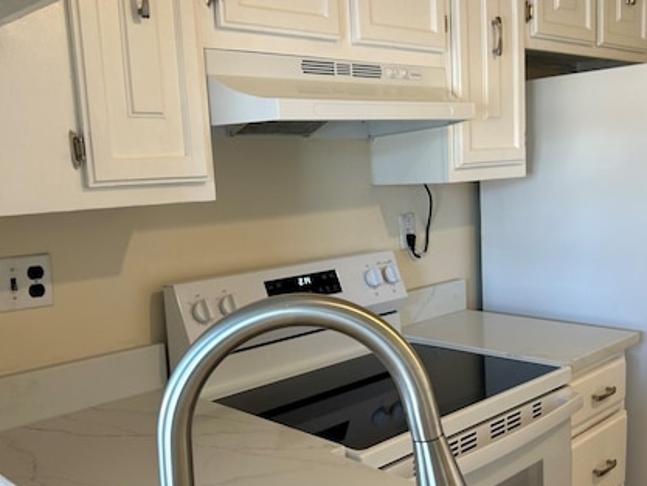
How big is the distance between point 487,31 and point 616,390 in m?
1.09

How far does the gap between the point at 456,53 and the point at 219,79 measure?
77cm

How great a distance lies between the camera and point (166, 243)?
1855mm

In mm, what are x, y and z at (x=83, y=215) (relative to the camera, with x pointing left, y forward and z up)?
(532, 1704, 61)

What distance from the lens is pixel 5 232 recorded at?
161 cm

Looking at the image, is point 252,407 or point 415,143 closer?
point 252,407

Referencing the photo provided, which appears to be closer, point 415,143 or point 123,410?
point 123,410

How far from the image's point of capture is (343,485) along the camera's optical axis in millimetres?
1206

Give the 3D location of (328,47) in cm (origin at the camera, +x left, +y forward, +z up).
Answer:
(-1, 173, 44)

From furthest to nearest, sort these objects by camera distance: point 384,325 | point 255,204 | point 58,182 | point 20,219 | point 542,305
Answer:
point 542,305 > point 255,204 > point 20,219 > point 58,182 > point 384,325

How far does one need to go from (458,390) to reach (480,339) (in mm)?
432

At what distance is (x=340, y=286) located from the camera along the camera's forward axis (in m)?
2.09

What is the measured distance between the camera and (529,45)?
7.52 ft

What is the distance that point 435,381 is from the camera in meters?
1.89

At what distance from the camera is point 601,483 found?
2.08m

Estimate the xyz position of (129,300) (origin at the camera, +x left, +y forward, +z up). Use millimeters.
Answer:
(454, 1789, -136)

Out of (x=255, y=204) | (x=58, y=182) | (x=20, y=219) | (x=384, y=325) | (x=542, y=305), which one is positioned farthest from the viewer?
(x=542, y=305)

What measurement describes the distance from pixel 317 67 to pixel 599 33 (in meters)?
1.30

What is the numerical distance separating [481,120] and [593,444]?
0.96 meters

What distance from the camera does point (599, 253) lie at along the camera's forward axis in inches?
91.8

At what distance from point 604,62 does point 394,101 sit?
156cm

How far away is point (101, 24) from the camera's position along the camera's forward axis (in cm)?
135
